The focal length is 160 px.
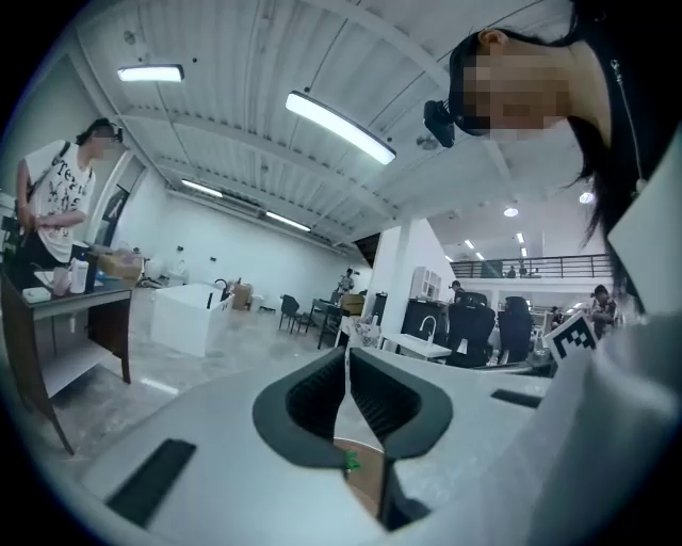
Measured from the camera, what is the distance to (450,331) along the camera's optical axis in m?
1.517

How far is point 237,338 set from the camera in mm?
2040

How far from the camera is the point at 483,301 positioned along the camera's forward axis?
130.8 centimetres

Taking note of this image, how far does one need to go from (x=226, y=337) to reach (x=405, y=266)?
2800 millimetres

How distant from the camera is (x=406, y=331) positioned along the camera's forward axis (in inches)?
81.56

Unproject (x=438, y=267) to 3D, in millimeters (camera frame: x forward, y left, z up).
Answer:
(3845, -2501, 101)

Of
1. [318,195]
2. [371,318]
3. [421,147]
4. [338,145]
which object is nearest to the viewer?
[421,147]

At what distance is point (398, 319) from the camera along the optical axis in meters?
2.143

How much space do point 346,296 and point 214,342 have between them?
7.860 feet

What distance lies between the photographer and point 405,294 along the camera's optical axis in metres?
2.225

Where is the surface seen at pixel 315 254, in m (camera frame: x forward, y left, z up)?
(4.920, 0.828, 0.517)

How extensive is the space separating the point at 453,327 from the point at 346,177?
2.449m

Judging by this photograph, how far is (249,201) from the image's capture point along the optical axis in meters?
3.627

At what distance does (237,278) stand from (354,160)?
4135 mm

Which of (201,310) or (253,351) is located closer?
(201,310)

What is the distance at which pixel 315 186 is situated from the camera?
261.9cm

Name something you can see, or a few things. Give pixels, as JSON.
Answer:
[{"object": "green scrap", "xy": [348, 461]}]

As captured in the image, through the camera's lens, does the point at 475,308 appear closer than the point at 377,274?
Yes
